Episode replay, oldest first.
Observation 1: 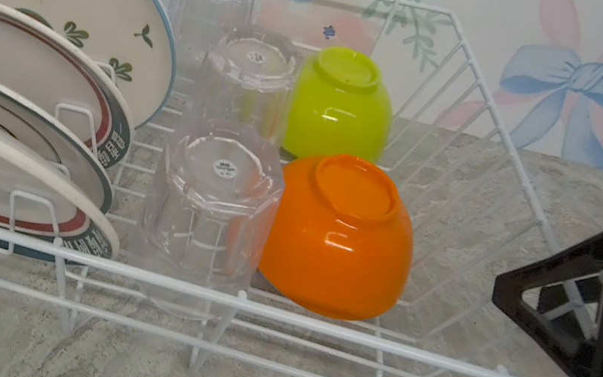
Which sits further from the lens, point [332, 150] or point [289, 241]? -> point [332, 150]
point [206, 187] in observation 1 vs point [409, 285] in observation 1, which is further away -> point [409, 285] in observation 1
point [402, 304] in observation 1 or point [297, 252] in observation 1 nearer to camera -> point [297, 252] in observation 1
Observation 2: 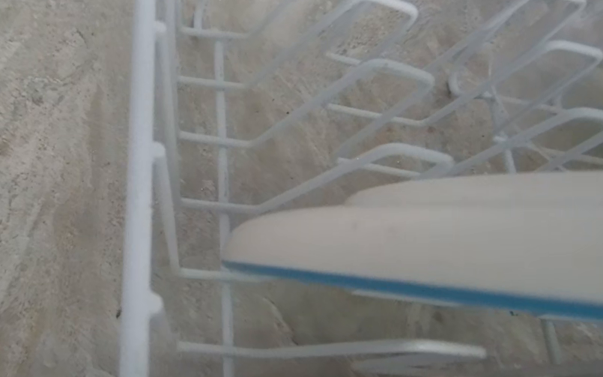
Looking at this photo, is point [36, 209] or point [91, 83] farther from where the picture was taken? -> point [91, 83]
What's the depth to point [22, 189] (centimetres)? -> 17.7 cm
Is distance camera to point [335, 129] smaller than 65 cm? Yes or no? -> yes
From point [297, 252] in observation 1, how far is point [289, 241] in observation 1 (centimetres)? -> 0.8 cm
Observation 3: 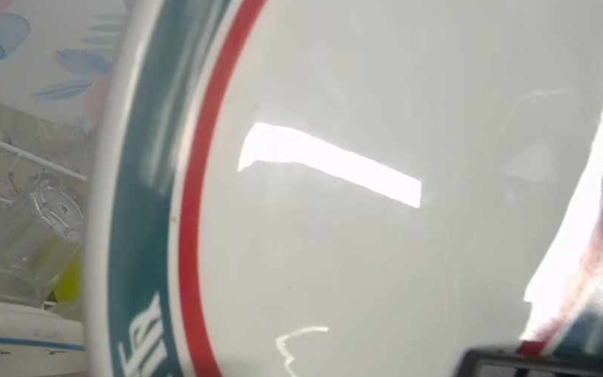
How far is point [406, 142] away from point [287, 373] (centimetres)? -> 6.2 cm
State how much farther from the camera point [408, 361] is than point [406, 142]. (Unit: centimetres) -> 2.5 cm
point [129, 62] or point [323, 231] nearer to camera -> point [129, 62]
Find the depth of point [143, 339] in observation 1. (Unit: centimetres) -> 30.8 cm
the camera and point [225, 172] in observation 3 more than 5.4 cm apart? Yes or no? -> yes
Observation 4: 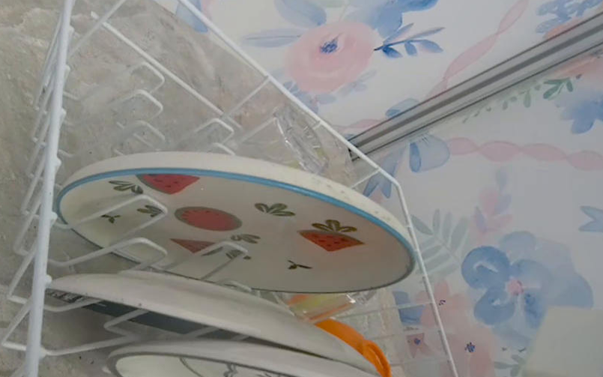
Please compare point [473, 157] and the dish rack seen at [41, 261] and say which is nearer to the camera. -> the dish rack seen at [41, 261]
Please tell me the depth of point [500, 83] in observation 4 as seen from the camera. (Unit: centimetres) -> 90.1 cm
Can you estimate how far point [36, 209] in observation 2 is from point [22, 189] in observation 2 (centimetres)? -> 1.0 cm
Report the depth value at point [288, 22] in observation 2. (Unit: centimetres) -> 28.1 cm
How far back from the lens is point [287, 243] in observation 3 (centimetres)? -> 12.0 cm
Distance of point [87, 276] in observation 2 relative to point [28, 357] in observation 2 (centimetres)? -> 3.5 cm
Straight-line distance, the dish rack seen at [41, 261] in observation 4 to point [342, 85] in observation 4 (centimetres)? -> 71.1 cm
